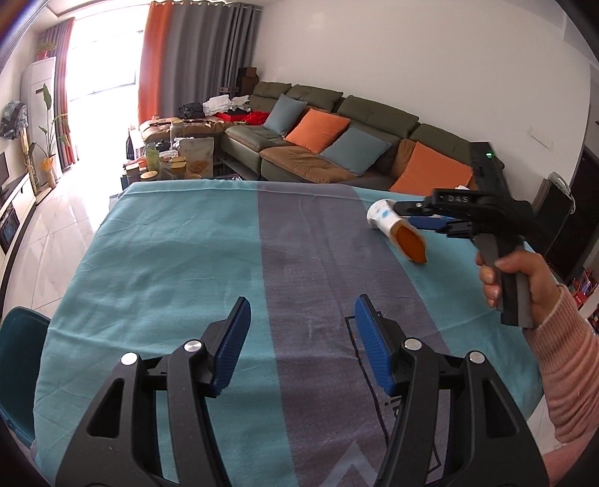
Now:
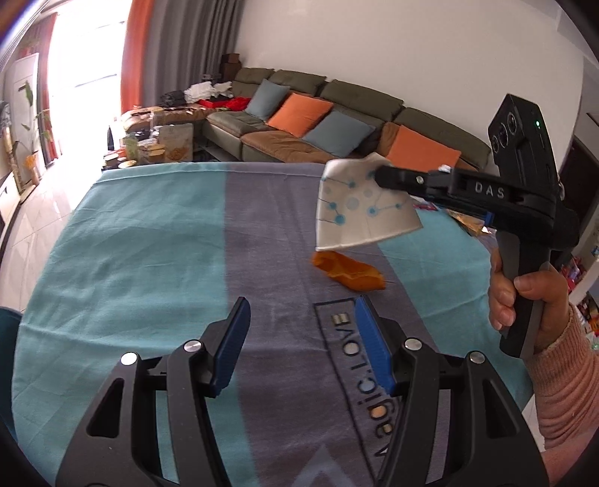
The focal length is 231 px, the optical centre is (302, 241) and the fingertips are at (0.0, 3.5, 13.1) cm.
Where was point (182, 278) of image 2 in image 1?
[223, 292]
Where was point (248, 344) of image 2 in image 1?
[288, 352]
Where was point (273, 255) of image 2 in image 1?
[308, 273]
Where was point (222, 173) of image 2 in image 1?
[254, 192]
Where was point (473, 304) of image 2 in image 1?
[487, 317]
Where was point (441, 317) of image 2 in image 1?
[458, 329]
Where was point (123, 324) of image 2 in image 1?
[166, 334]
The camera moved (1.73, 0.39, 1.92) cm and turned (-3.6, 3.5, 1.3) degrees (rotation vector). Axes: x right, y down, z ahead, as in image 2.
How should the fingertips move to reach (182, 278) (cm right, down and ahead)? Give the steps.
Same point in image 1: (223, 292)
Lens distortion: too large to triangulate
Estimated depth ≈ 15.4 cm
Right of the camera ≈ -9.0 cm
Down from the camera ≈ 2.8 cm
From the fingertips = (right, down, depth) - fingertips = (-9.0, 2.8, 15.4) - (0.0, 3.5, 13.1) = (-9.0, -0.7, 2.3) cm
Is that point where the fingertips would close? no
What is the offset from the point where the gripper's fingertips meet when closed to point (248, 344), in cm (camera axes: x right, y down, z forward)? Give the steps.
Same point in image 1: (288, 352)
Lens distortion: too large to triangulate
Estimated depth ≈ 13.1 cm
Right of the camera ≈ -3.4 cm
Down from the camera ≈ 6.4 cm
From the fingertips = (right, down, depth) - fingertips = (-3.4, 6.4, 13.1) - (0.0, 3.5, 13.1) = (-3.4, 2.9, 0.0) cm
Is that point where the fingertips would close? no
